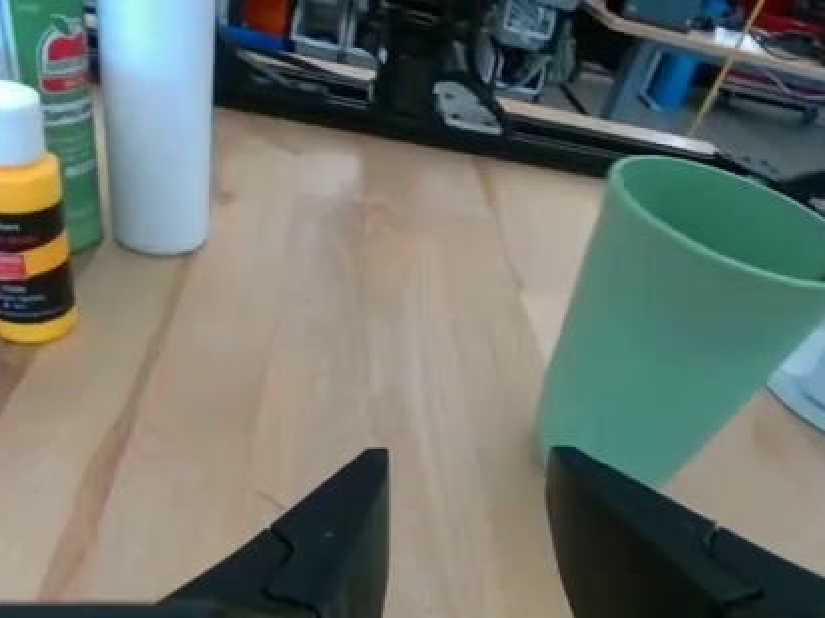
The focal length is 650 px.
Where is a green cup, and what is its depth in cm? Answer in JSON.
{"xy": [704, 298], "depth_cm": 19.8}
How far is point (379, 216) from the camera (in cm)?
42.9
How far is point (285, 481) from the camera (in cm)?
24.7
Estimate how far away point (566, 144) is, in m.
0.567
